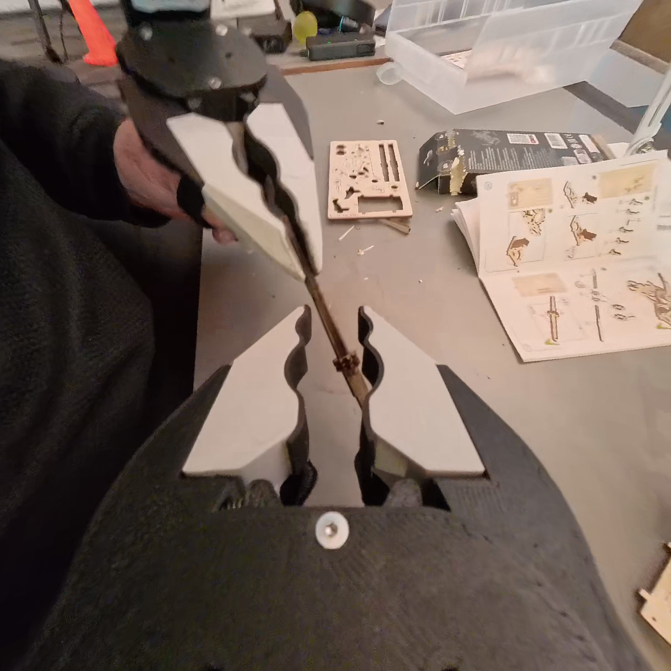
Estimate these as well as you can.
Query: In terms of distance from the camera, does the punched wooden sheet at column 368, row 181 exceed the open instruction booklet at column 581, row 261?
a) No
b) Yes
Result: b
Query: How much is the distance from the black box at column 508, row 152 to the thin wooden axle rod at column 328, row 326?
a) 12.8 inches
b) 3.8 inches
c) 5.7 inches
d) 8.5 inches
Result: a
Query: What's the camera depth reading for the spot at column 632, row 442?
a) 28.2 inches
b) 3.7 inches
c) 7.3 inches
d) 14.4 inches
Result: c
